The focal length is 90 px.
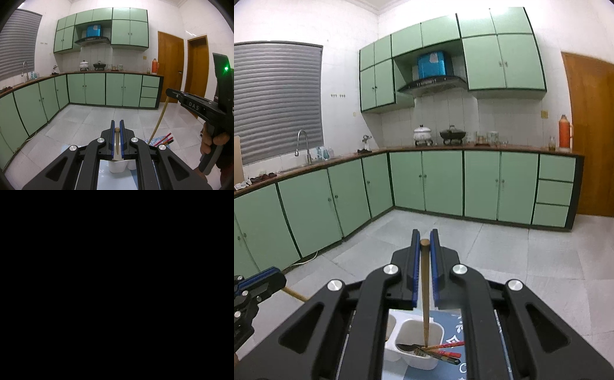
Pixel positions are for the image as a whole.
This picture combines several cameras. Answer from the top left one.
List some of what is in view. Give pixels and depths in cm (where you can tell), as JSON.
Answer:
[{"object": "wooden stick", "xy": [117, 140], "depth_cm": 11.6}, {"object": "blue mat", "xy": [102, 175], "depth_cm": 25.8}, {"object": "long bamboo handle", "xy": [159, 120]}, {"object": "white holder", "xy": [118, 166], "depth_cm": 24.6}]

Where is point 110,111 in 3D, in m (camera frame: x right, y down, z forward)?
(-0.142, 0.240, 1.847)

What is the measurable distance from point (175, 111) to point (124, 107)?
130.0cm

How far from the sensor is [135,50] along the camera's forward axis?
6.542 ft

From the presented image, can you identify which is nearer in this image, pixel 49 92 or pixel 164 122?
pixel 49 92

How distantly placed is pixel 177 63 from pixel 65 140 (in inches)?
120.51

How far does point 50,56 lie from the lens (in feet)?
5.362

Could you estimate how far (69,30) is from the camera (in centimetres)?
146.8

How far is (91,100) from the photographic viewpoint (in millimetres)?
1975

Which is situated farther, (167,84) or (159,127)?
(167,84)

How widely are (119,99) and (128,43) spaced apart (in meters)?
1.205

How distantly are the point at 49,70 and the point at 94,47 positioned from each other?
1.330 metres

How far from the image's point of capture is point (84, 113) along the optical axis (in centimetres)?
166.9

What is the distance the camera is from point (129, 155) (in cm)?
6.3

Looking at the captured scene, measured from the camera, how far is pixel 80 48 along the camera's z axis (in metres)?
1.985

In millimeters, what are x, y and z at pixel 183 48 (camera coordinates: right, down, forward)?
(1976, -1523, 1779)

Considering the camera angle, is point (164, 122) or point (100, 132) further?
point (164, 122)

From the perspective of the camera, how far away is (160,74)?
7.068 ft
